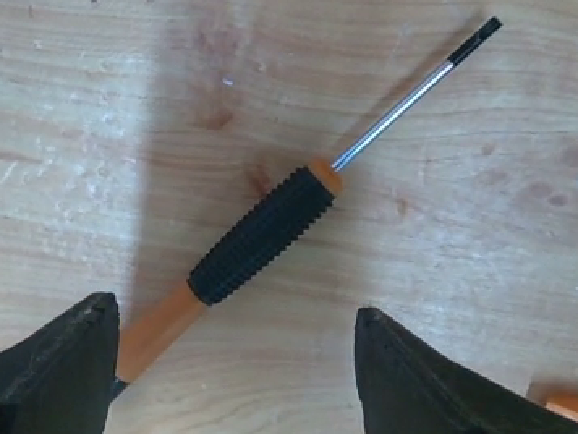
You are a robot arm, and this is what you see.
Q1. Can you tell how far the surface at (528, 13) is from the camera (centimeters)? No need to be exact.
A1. 15 cm

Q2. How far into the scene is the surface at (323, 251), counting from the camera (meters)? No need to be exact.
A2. 0.17 m

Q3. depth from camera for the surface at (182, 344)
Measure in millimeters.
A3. 174 mm

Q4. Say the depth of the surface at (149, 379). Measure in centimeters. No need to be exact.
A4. 18 cm

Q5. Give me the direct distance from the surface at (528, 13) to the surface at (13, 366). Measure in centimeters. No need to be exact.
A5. 13 cm

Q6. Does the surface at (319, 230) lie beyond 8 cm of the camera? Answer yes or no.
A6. yes

